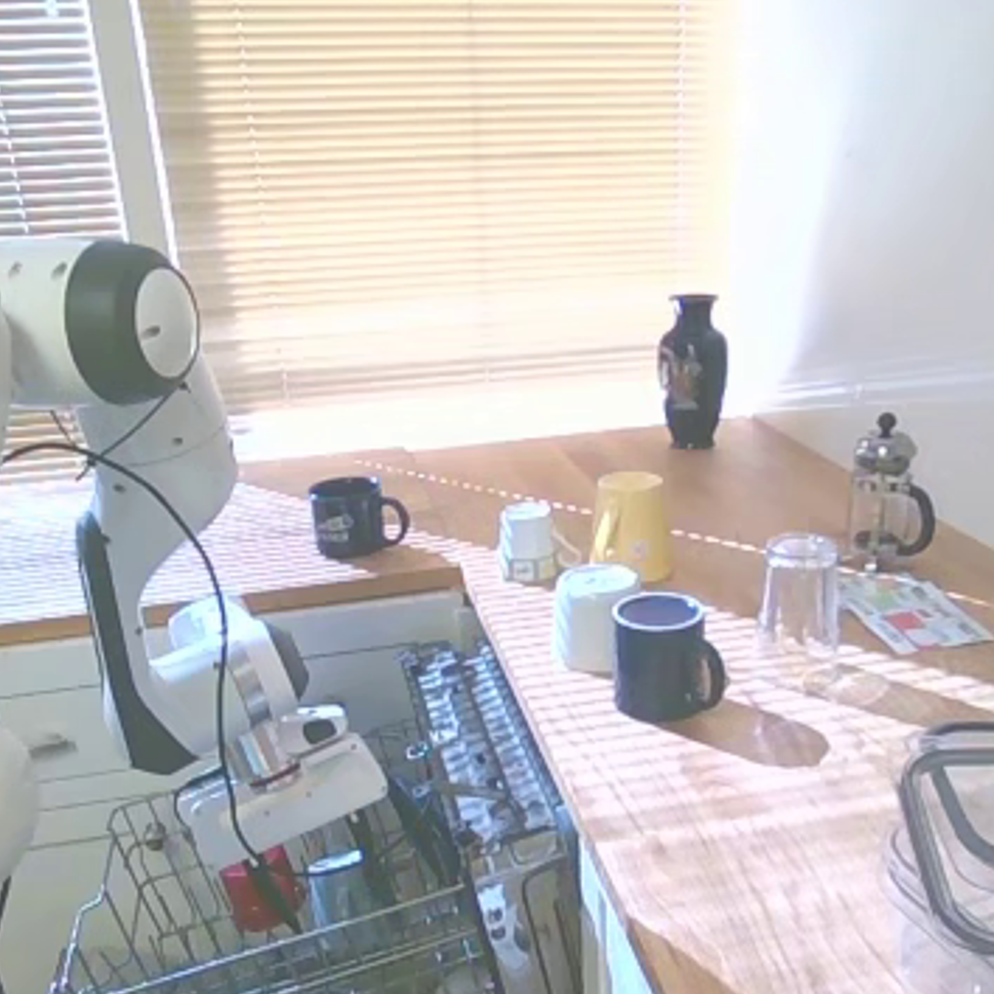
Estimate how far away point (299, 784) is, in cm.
111.4
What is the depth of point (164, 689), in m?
0.957
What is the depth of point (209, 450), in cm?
85.3
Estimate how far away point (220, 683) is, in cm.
97.3
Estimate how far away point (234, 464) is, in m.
0.888
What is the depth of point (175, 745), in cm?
96.2
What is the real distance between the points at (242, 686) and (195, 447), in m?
0.236
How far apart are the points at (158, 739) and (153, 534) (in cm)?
19.2
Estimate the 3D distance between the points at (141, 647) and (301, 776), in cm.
25.4
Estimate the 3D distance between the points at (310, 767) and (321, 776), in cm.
1.5
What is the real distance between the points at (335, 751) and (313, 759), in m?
0.024
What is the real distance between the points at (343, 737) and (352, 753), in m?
0.020
